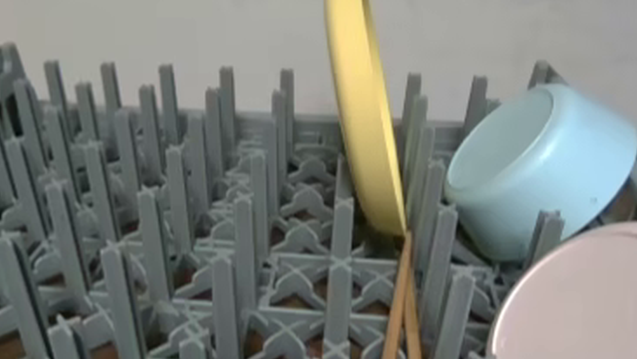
From the camera, how far is the spot at <267, 115>?
Roughly 22.4 inches.
How far is the spot at <254, 138> from me, looking through this camera?
Roughly 21.4 inches.
What's the distance from my viewpoint to the spot at <596, 284>?
Roughly 9.0 inches.
Estimate depth: the spot at <406, 35>.
Roughly 22.5 inches.
How far apart, point to point, are the spot at <406, 35> and the spot at <519, 155>?
Roughly 10.7 inches.
